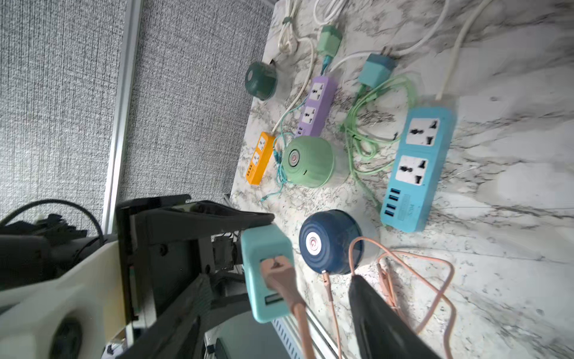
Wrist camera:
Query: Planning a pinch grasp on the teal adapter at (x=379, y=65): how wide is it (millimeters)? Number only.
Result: 47
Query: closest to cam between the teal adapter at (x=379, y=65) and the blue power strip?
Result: blue power strip
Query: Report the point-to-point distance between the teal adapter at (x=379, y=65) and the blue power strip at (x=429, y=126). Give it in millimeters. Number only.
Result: 133
